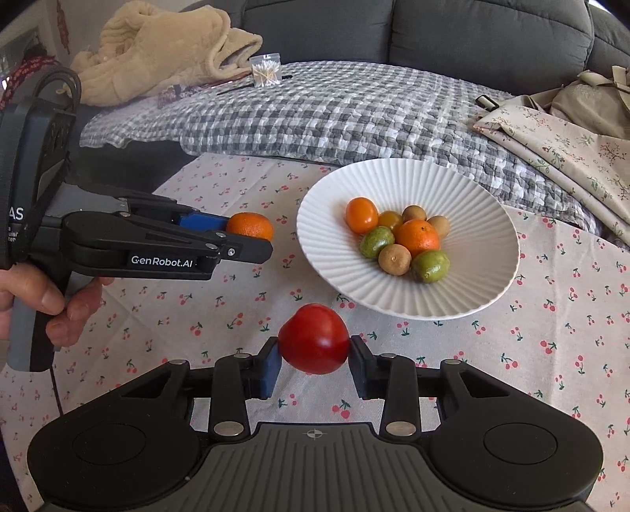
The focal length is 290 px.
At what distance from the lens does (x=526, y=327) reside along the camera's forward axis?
21.4cm

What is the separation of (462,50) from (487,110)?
30.3 centimetres

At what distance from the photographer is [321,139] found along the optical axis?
0.405 m

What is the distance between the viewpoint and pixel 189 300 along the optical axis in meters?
0.285

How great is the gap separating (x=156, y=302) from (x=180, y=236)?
0.594ft

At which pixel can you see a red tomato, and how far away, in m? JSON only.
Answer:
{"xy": [314, 339], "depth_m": 0.125}

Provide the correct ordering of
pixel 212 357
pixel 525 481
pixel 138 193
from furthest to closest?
pixel 212 357 > pixel 138 193 > pixel 525 481

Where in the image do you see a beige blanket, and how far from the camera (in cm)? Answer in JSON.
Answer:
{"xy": [158, 47], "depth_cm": 76.0}

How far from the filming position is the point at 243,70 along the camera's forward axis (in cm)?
83.3

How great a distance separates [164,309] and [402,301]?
0.235m

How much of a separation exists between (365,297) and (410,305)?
35 mm

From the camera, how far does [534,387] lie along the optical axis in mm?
178

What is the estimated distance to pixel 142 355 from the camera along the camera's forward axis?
0.245 meters

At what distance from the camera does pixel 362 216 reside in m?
0.270

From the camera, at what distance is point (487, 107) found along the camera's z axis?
43.4 centimetres

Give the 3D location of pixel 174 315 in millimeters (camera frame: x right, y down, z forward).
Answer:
(-144, 43, 274)

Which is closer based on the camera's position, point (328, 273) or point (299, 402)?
point (299, 402)

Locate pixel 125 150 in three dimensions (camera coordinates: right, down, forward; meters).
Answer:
(-0.579, -0.373, 0.700)

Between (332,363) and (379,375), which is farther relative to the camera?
(332,363)

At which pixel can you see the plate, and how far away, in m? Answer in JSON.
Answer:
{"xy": [492, 284], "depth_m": 0.211}
